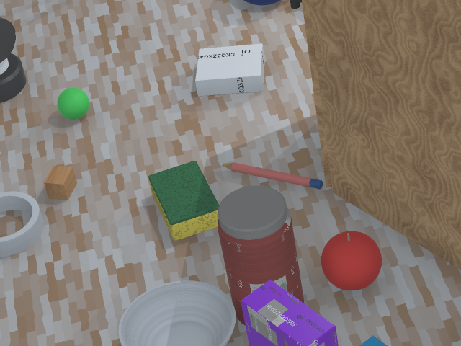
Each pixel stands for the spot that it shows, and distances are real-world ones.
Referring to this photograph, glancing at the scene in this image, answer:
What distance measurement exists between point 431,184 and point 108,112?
53.2 centimetres

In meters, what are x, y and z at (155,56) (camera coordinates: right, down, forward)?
(-0.104, -0.163, 1.985)

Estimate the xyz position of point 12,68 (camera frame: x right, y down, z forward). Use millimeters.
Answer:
(-299, -144, 1951)

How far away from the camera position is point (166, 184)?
1.72 m

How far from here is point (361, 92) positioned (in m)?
1.55

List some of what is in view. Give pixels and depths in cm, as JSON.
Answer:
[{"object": "jar", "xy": [257, 243], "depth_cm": 146.8}, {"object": "block", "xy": [60, 182], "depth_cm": 176.1}]

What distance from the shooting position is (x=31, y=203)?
1742 millimetres

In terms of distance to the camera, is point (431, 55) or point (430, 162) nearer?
point (431, 55)

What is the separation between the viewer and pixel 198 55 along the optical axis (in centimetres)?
192.6

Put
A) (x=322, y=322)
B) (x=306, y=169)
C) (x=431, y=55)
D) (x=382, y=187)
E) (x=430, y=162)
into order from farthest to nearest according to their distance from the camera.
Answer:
(x=306, y=169) → (x=382, y=187) → (x=430, y=162) → (x=431, y=55) → (x=322, y=322)

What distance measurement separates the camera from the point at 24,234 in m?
1.70

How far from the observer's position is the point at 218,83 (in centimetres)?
188.3

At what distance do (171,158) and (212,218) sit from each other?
0.499 feet

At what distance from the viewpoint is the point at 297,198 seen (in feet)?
5.63

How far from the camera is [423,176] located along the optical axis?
1.54 m

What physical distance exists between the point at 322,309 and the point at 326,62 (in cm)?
27.4

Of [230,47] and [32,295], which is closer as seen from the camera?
[32,295]

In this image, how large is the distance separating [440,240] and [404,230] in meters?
0.06
